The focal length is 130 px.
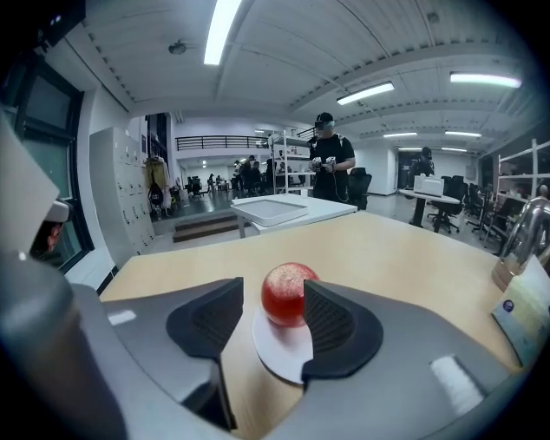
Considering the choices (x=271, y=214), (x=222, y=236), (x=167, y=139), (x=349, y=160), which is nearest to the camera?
(x=271, y=214)

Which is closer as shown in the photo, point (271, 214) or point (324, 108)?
point (271, 214)

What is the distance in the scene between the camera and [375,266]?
0.23 metres

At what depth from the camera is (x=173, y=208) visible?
114.01 inches

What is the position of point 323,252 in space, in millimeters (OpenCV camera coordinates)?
(119, 82, 312)

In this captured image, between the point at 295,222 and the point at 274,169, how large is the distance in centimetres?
300.0

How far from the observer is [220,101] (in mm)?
2141

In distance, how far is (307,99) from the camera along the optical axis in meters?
2.25

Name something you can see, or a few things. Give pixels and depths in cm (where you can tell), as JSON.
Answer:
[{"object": "apple", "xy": [287, 292], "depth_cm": 13.0}, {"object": "plate", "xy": [278, 350]}]

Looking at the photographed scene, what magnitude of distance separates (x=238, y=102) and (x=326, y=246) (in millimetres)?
3489

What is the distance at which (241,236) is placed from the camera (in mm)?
1236

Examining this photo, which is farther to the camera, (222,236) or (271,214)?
(222,236)

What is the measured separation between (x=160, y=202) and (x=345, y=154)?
3.54m

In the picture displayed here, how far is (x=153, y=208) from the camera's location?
2286mm

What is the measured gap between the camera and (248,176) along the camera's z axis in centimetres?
407.9

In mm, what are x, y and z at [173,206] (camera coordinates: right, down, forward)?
(-2664, -344, 2923)

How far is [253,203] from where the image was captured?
0.82 m

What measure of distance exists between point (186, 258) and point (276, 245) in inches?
9.91
